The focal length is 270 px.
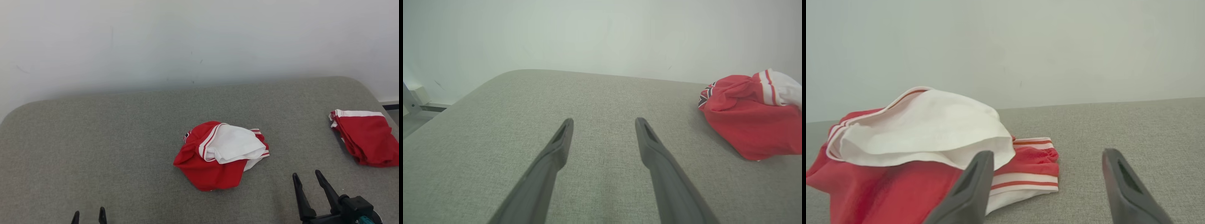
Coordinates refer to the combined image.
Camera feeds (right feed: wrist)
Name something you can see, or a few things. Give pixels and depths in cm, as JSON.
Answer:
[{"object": "garment", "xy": [924, 168], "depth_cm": 22.2}]

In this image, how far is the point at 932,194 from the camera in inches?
8.49

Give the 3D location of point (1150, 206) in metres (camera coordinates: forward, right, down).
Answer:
(0.073, 0.043, 0.028)

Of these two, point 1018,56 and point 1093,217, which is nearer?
point 1093,217

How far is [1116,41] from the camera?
1.880 ft

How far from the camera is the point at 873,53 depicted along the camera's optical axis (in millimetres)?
733

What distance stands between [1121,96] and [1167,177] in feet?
1.288

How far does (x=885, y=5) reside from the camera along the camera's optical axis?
68.3cm

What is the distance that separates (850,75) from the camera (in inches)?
30.47

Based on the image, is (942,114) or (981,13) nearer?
(942,114)

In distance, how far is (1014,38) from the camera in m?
0.631

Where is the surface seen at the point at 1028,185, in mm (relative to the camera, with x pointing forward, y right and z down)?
(249, 22, 68)

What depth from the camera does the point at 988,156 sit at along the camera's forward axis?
0.107 metres

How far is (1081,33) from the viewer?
0.588 m

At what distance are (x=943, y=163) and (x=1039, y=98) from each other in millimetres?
467

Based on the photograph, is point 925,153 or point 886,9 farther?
point 886,9

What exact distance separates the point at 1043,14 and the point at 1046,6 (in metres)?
0.017

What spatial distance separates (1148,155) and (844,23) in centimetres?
72.9
